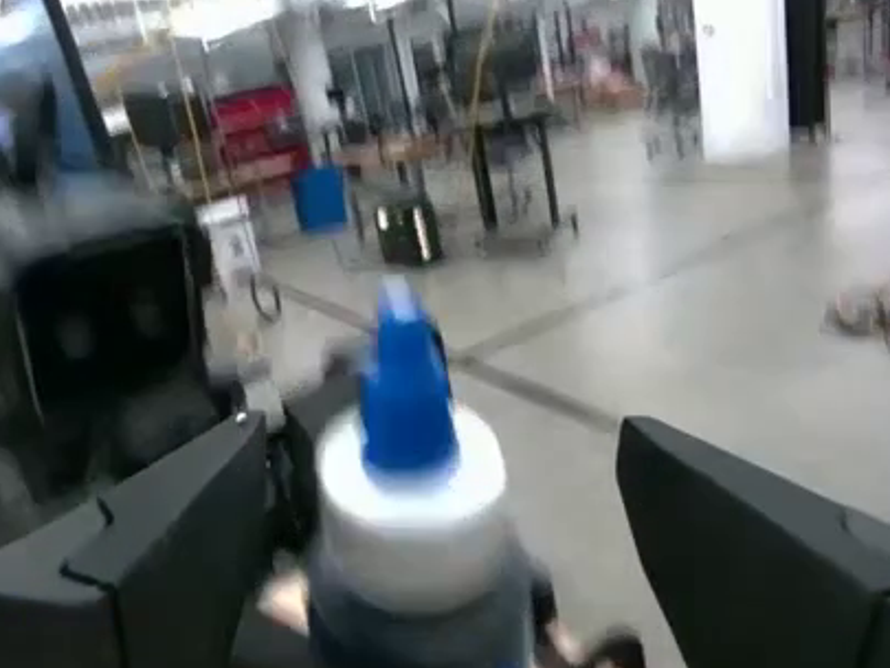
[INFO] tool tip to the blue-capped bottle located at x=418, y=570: 1.9 cm
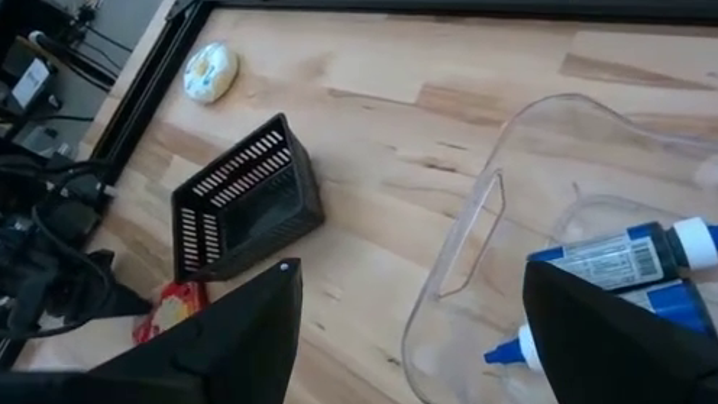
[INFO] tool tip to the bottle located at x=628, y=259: 19.8 cm
